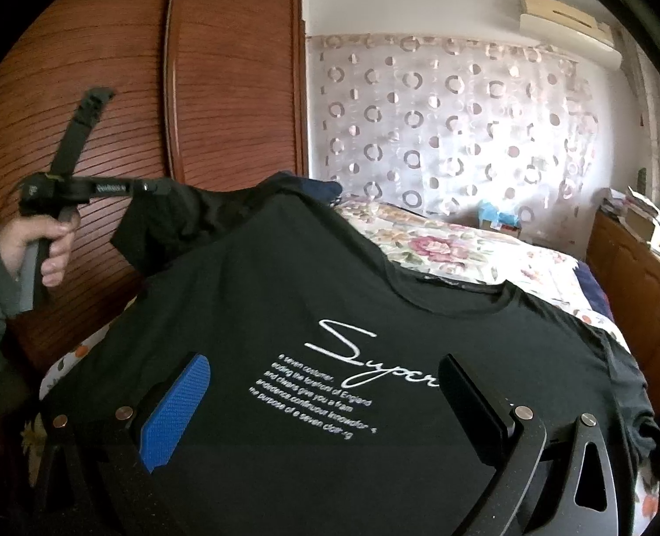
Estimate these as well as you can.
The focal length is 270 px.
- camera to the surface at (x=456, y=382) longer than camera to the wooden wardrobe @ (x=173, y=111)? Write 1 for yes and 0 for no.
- 0
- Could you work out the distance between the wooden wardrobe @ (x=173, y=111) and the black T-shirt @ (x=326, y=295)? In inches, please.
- That's roughly 30.5 inches.
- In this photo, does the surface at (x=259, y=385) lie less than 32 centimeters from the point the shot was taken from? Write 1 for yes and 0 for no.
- 1
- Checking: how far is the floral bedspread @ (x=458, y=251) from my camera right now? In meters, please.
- Roughly 0.971 meters.
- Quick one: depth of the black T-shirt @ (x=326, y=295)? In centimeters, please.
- I'd say 34.0 centimeters.
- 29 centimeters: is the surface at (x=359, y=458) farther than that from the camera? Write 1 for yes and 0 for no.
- 0
